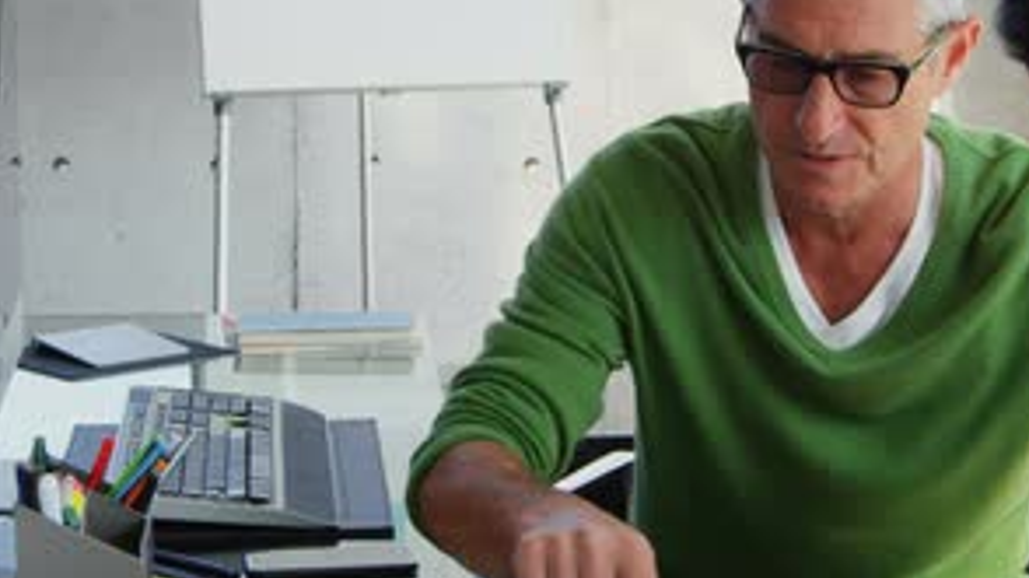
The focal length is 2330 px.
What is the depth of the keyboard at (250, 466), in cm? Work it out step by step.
Opposite edges: (66, 459), (389, 480)
Real span ≈ 28.8 cm
Span in the image = √((389 − 66)² + (480 − 459)²) = 324 px
Depth = focal length × real span / span in the image = 2330 × 28.8 / 324 = 207.1 cm
